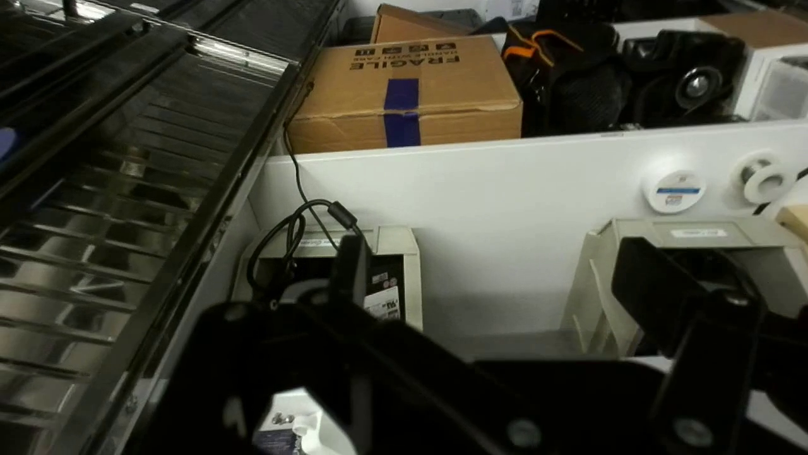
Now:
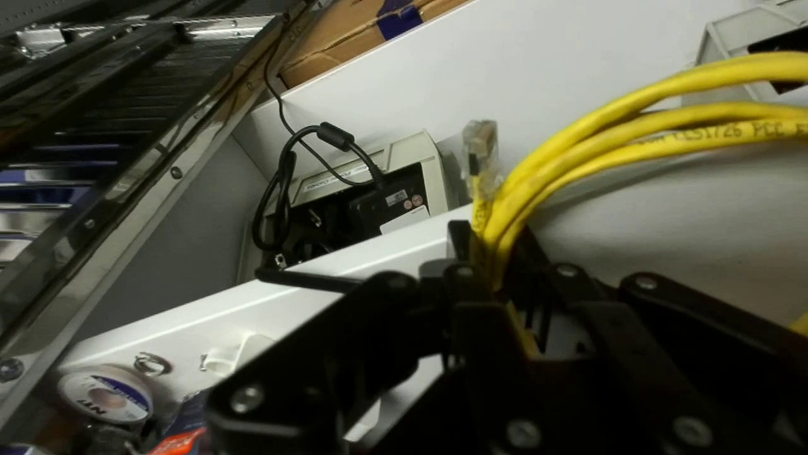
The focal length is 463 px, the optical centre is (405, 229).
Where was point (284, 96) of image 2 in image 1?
[300, 160]
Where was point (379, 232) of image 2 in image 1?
[363, 302]
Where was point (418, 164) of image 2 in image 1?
[401, 255]
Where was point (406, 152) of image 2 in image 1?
[392, 240]
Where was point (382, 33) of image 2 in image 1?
[385, 124]
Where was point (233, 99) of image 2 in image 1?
[260, 152]
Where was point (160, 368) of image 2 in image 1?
hidden
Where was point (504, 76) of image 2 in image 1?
[476, 200]
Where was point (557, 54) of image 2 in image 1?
[517, 198]
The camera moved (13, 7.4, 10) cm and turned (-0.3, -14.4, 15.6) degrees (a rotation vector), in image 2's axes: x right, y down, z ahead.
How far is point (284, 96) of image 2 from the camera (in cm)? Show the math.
Same point in image 1: (300, 160)
Lens distortion: small
Without the rotation = (300, 160) rotated by (0.3, 14.4, -15.6) degrees = (402, 174)
Parallax in x = 402 - 284 = 118 px
Pixels from centre = 402 - 405 = -3 px
Depth = (focal length * move right - pixels from centre * move ahead) / parallax = (463 * 13 - (-3) * 10) / 118 = (6019 - (-30)) / 118 = 6049 / 118 = 51.3 cm
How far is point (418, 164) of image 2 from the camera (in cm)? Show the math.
Same point in image 1: (401, 255)
Lens distortion: small
Without the rotation = (401, 255) rotated by (0.3, 14.4, -15.6) degrees = (525, 237)
Parallax in x = 525 - 418 = 107 px
Pixels from centre = 525 - 405 = 120 px
Depth = (focal length * move right - pixels from centre * move ahead) / parallax = (463 * 13 - 120 * 10) / 107 = (6019 - 1200) / 107 = 4819 / 107 = 45.0 cm
